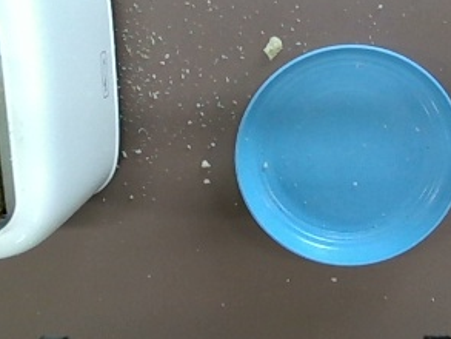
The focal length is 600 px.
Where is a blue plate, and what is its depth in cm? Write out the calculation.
Location: (351, 151)
Edges: (350, 45), (350, 264)
Apparent size = 264 - 45 = 219 px
Physical size ≈ 19.6 cm
Distance from the camera = focal length * physical size / apparent size = 600 * 19.6 / 219 = 53.7 cm
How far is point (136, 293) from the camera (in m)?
0.57
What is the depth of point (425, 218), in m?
0.53
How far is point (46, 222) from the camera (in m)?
0.40
